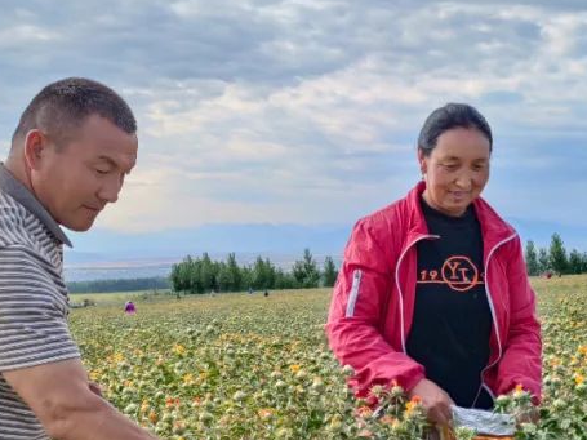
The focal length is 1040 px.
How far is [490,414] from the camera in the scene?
3981mm

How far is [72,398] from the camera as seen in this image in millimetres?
2581

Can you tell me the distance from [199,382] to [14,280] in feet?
13.8

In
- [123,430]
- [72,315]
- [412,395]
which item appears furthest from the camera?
[72,315]

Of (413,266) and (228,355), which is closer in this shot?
(413,266)

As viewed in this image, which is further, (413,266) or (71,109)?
(413,266)

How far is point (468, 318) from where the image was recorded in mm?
4240

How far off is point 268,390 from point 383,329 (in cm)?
99

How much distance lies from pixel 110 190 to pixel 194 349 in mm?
6461

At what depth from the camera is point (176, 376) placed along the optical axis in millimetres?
7253

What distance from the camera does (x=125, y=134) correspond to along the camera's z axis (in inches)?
112

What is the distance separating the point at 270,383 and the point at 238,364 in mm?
2307

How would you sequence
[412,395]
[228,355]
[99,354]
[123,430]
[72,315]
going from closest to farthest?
[123,430], [412,395], [228,355], [99,354], [72,315]

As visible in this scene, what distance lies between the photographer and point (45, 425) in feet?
8.54

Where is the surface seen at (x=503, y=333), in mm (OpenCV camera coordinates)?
(878, 473, 4284)

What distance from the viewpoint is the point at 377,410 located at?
3747mm

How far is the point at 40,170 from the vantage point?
2865 mm

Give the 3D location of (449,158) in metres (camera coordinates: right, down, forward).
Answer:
(0.60, -0.24, 4.00)

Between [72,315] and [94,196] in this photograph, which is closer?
[94,196]

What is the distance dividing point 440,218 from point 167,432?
1.86 metres

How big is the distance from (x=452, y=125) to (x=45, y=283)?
1864 millimetres

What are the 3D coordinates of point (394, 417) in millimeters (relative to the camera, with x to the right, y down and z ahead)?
(374, 735, 3826)

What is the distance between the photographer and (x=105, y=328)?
2323 centimetres
